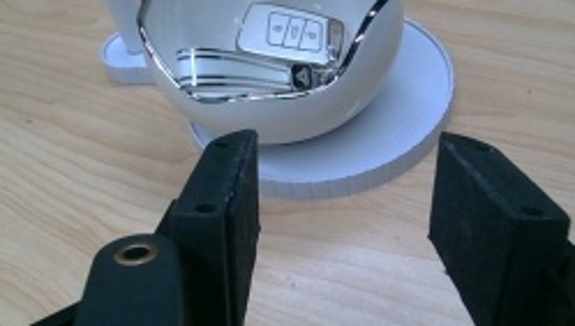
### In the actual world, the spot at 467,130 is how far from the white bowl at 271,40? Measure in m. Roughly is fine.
0.13 meters.

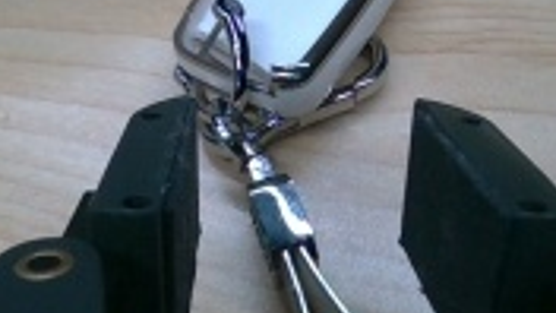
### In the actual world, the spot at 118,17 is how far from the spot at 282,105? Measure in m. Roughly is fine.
0.06 meters.

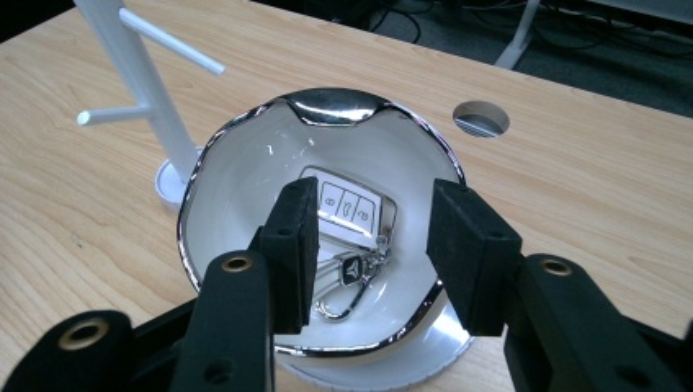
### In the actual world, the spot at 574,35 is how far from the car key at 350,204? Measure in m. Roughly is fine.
1.87 meters.

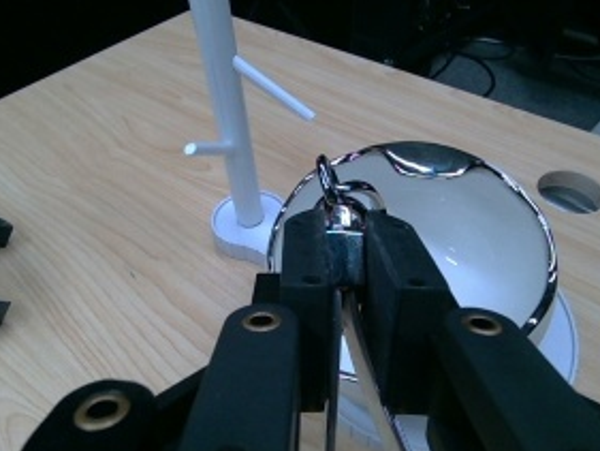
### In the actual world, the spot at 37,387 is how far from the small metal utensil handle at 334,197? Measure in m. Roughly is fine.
0.25 meters.

